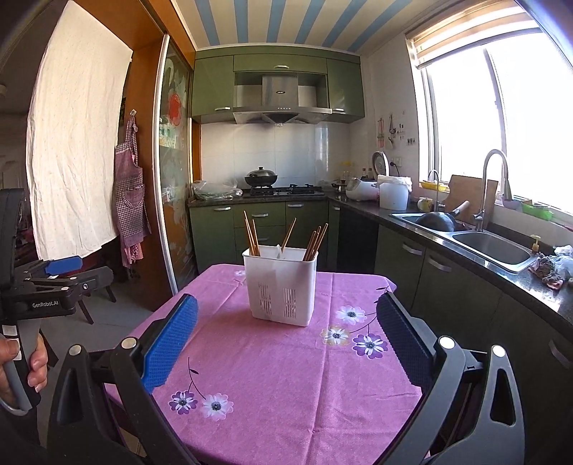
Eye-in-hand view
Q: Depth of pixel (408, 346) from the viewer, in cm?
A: Its depth is about 7.6 cm.
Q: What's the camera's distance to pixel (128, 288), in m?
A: Somewhere near 1.815 m.
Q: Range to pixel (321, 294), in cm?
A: 56.6 cm.
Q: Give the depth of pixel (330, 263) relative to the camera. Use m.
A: That's 2.070 m.
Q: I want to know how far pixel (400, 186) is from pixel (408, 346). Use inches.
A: Looks like 55.4 in.
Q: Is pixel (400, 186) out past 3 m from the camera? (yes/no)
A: No
